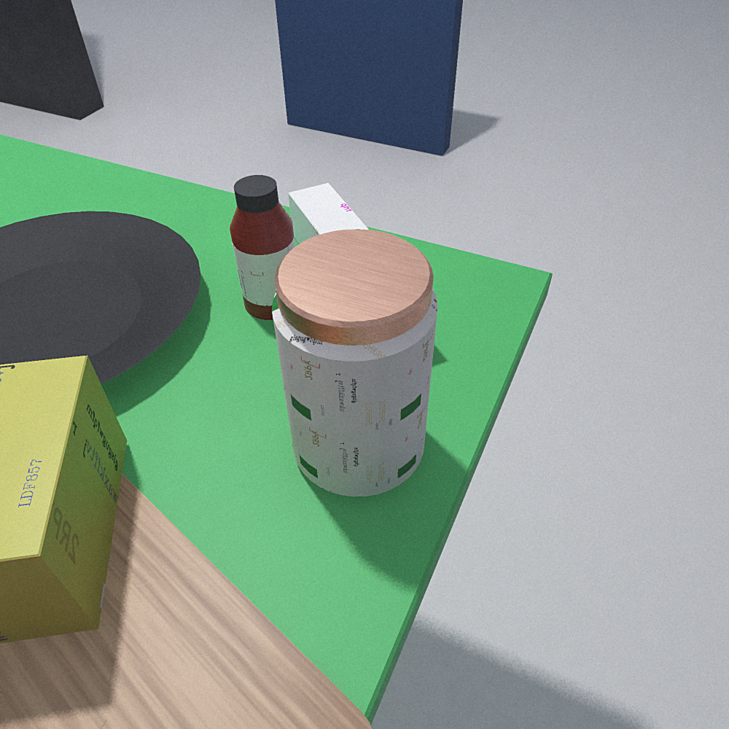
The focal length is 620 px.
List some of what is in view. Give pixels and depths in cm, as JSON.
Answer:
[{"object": "jar", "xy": [356, 357], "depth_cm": 28.8}]

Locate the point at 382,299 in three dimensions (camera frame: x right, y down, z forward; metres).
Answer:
(0.008, -0.030, 0.289)

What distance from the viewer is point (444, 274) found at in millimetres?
532

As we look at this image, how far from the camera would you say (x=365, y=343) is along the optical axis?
285 mm

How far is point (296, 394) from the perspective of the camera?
0.326 meters

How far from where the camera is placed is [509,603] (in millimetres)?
983

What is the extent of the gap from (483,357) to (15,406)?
30.5cm

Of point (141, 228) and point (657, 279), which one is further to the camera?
point (657, 279)

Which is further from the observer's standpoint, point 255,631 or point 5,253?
point 5,253

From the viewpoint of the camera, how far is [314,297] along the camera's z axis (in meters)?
0.290

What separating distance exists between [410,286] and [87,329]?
29.9 cm

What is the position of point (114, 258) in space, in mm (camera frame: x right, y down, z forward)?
(-218, -93, 539)

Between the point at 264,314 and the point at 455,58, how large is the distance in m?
1.649

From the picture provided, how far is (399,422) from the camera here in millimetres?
332

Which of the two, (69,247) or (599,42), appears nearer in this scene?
(69,247)

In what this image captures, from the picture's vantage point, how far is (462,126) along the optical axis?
2.180 metres

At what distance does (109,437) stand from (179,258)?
0.197 m

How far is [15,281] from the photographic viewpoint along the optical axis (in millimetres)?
521
